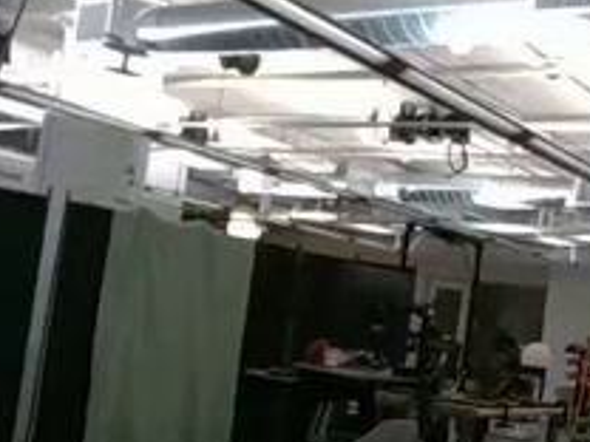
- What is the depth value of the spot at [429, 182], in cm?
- Roughly 537.0 cm from the viewpoint.
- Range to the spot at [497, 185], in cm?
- Roughly 523.5 cm.
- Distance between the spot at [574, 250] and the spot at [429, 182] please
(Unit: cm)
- Best guess: 93.2 cm.
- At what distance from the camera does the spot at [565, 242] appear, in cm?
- Close to 509.7 cm.
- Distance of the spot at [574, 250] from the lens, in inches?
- 201.0 in from the camera.
